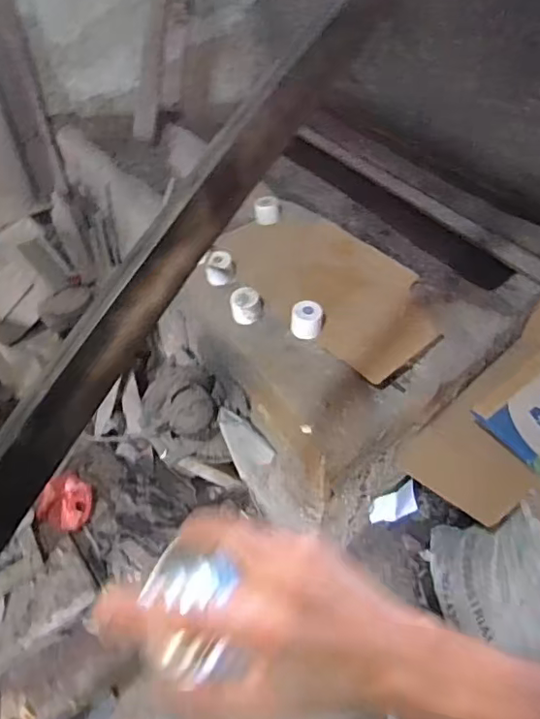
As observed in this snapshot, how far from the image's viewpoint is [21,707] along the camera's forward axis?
1.448m

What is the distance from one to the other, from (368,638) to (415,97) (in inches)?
66.69

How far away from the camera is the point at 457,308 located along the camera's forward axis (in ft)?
4.095

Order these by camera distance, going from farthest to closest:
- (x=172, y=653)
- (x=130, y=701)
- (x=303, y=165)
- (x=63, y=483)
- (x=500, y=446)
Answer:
(x=303, y=165), (x=63, y=483), (x=130, y=701), (x=500, y=446), (x=172, y=653)

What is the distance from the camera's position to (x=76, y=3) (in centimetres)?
166.6

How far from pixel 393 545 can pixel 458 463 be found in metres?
0.463

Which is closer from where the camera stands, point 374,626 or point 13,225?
point 374,626

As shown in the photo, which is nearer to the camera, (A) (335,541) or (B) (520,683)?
(B) (520,683)

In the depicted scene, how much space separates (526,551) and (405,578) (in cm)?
54.3

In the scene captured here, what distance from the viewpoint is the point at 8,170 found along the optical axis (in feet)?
5.731

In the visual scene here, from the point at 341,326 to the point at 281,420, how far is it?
9.86 inches

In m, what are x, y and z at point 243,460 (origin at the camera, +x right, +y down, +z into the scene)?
(-0.066, 0.237, 1.353)

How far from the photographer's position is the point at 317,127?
69.44 inches

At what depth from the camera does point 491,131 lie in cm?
158.8

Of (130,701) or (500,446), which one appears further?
(130,701)

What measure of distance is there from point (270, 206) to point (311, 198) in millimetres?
246

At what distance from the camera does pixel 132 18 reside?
5.946ft

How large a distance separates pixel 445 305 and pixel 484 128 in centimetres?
72.5

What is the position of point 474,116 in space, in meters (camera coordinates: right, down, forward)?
(0.611, -0.734, 1.594)

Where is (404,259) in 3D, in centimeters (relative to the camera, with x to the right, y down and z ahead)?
(36.7, -28.3, 149.3)

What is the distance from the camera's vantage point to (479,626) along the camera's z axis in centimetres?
125.3

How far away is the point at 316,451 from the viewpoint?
1149mm

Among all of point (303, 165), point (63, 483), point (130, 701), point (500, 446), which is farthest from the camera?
point (303, 165)
